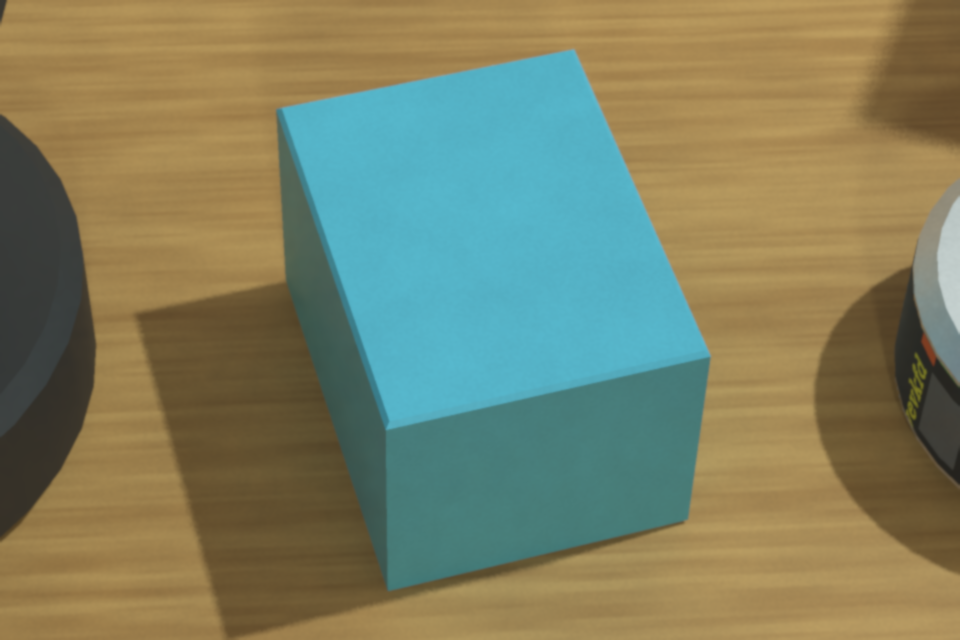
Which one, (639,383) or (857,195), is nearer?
(639,383)

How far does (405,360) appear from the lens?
0.477m

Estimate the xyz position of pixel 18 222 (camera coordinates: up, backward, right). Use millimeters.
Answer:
(19, -519, -89)

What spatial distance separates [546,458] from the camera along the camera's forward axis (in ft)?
1.605

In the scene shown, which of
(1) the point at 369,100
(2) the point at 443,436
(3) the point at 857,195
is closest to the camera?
(2) the point at 443,436

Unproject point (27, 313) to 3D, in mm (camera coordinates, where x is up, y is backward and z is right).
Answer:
(1, -505, -85)

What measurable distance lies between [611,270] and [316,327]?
6.7 centimetres

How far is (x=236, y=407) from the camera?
0.535 metres

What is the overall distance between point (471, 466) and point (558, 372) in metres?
0.025

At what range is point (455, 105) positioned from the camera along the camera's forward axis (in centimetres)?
51.6

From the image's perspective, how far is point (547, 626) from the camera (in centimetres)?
50.5

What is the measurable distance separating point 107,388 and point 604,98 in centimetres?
13.0

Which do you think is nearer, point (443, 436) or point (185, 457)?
point (443, 436)

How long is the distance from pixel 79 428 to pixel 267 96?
100 mm

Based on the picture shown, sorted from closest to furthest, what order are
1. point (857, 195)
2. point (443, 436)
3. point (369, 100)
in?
point (443, 436) → point (369, 100) → point (857, 195)

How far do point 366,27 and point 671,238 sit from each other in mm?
90

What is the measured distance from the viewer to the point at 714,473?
1.731ft

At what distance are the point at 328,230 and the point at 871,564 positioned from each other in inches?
4.80

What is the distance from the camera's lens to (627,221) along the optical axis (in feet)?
1.635

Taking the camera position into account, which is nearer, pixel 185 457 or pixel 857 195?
pixel 185 457

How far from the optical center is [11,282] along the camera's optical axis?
0.509 meters

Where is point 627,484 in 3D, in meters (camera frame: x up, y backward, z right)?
(-0.031, -0.504, 0.028)

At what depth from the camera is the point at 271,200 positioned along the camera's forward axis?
0.570 metres
